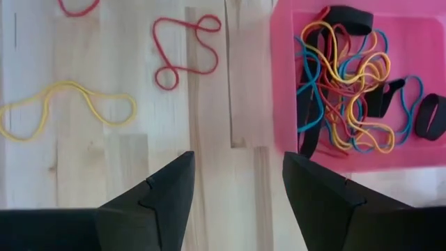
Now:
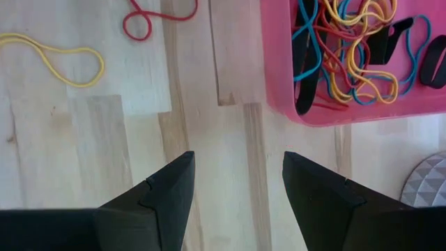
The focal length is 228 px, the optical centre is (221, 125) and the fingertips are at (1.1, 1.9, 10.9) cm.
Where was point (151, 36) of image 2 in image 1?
[177, 87]
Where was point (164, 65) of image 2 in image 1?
[186, 111]
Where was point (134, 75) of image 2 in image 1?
[160, 118]
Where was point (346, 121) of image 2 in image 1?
[346, 168]
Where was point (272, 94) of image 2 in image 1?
[279, 139]
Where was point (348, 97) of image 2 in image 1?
[348, 145]
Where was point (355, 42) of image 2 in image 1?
[353, 98]
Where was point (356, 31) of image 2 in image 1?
[355, 88]
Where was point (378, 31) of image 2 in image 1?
[374, 88]
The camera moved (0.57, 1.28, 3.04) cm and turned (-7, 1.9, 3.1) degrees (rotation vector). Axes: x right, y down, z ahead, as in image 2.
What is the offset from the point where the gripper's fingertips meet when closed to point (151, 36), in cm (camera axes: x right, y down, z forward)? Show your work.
Same point in image 1: (177, 87)
Lens distortion: small
Without the rotation = (177, 87) rotated by (7, -1.9, -3.1) degrees = (165, 60)
Parallax in y = 60 - 36 = 24 px
Pixels from centre = 60 - 125 = -65 px
Depth = (focal length * move down - pixels from centre * move ahead) / parallax = (228 * 1.28 - (-65) * 3.04) / 24 = (291.84 - (-197.6)) / 24 = 489.44 / 24 = 20.4 cm
Right of the camera = (x - centre x) * depth / focal length = (151 - 221) * 20.4 / 228 = -6.3 cm
Down from the camera = (y - centre y) * depth / focal length = (36 - 125) * 20.4 / 228 = -8.0 cm
From the fingertips = (right, down, depth) - fingertips = (-6.3, -8.0, 20.4) - (1.1, 1.9, 10.9) = (-7.4, -9.9, 9.5) cm
Between the fingers? no
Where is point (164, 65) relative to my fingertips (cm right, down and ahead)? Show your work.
Same point in image 1: (186, 111)
Lens distortion: small
Without the rotation = (186, 111) rotated by (7, -1.9, -3.1) degrees = (176, 85)
Parallax in y = 85 - 65 = 20 px
Pixels from centre = 85 - 125 = -40 px
Depth = (focal length * move down - pixels from centre * move ahead) / parallax = (228 * 1.28 - (-40) * 3.04) / 20 = (291.84 - (-121.6)) / 20 = 413.44 / 20 = 20.7 cm
Right of the camera = (x - centre x) * depth / focal length = (164 - 221) * 20.7 / 228 = -5.2 cm
Down from the camera = (y - centre y) * depth / focal length = (65 - 125) * 20.7 / 228 = -5.4 cm
From the fingertips = (right, down, depth) - fingertips = (-5.2, -5.4, 20.7) - (1.1, 1.9, 10.9) = (-6.3, -7.3, 9.8) cm
Between the fingers? no
